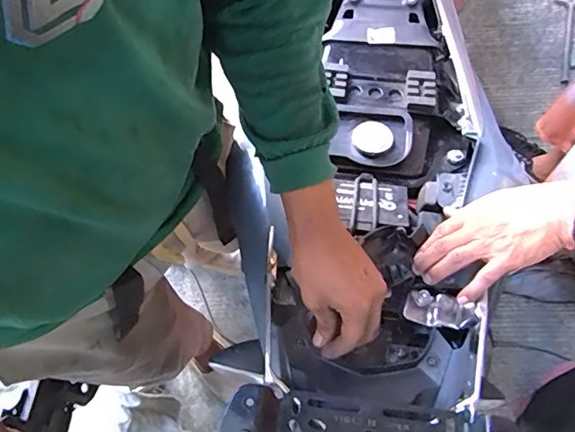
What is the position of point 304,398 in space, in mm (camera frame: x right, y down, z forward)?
(16, 173, 461)

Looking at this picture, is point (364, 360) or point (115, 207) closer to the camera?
point (115, 207)

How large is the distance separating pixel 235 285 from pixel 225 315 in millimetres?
90

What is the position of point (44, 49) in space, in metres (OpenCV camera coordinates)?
(-0.106, -0.072, 0.208)

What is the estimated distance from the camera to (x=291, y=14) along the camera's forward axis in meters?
0.41

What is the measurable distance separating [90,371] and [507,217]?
517 millimetres

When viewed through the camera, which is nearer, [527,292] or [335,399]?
[335,399]

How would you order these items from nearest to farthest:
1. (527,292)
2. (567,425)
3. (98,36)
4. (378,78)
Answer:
(98,36) < (378,78) < (567,425) < (527,292)

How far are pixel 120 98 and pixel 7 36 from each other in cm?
8.5

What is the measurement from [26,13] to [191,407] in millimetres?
1286

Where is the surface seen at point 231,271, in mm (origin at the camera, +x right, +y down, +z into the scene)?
(-160, 159, 1390)

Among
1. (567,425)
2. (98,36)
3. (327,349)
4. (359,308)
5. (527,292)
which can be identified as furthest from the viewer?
(527,292)

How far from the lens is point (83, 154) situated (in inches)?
10.80

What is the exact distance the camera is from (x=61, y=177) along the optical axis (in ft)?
0.88

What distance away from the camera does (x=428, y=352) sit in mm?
518

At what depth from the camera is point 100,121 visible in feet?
0.89

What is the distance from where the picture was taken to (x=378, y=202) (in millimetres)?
633

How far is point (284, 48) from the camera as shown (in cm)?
40.9

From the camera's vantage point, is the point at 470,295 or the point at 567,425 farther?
the point at 567,425

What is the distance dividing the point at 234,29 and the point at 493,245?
321 millimetres

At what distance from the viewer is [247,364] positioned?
608mm

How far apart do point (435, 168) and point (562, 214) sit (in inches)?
10.32

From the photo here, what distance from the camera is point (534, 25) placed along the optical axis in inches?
62.80
